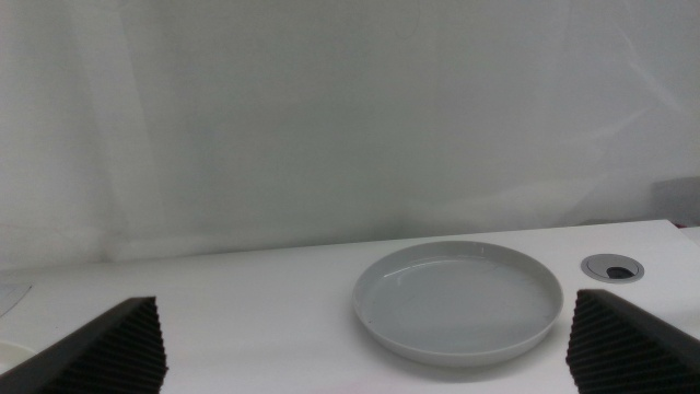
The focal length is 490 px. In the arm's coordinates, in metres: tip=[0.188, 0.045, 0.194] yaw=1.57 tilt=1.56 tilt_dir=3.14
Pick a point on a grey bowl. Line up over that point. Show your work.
Grey bowl: at (456, 301)
Going straight down, the gripper lands: below the image
Error right in the image ≈ 0.081 m
Error up in the image ≈ 0.299 m
Image right, in the arm's axes = (cos(yaw), sin(yaw)) = (cos(1.57), sin(1.57)) = (0.001, 1.000)
Image up, in the arm's axes = (-sin(yaw), cos(yaw)) = (-1.000, 0.001)
Move = error right × image right + error up × image up = 0.081 × (0.001, 1.000) + 0.299 × (-1.000, 0.001) = (-0.299, 0.081) m
Goal = tip + move = (0.188, 0.045) + (-0.299, 0.081) = (-0.111, 0.126) m
Length of the move = √((-0.299)² + 0.081²) = 0.310 m
Lined up to begin with (within 0.02 m)? 0.310 ≥ 0.02, so no
